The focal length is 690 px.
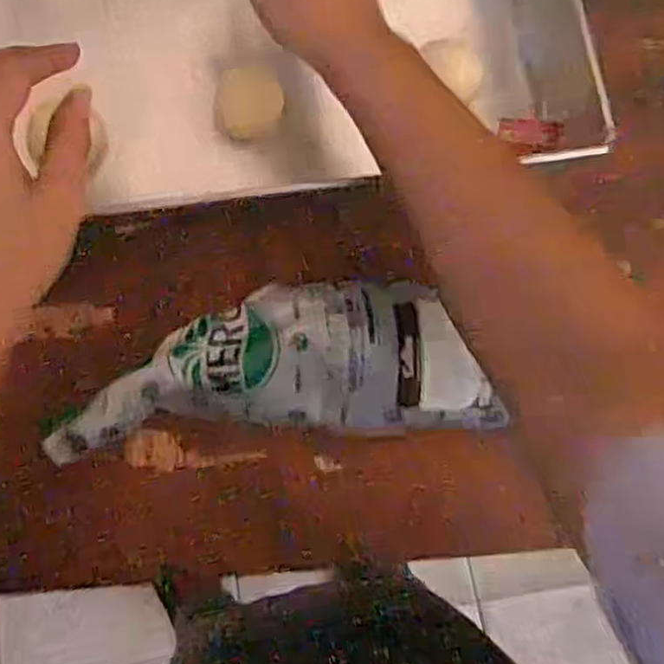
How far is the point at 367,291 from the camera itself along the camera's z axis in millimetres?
411

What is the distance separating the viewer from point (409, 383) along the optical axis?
1.362ft

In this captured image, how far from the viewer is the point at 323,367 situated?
15.83 inches

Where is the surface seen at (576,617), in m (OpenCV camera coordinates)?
(0.145, 0.173, 0.498)

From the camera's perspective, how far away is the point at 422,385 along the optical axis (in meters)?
0.416

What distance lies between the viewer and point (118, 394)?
0.379 meters

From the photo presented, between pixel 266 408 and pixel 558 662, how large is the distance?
9.81 inches

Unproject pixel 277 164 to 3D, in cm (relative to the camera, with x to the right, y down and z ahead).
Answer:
(-4.1, -11.6, 46.0)

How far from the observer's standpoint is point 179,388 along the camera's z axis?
0.374 m

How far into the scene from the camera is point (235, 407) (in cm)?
38.7

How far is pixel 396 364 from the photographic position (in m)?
0.412

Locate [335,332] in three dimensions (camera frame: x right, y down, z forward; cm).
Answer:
(-0.2, -0.2, 40.2)

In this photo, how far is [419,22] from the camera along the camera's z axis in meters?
0.556
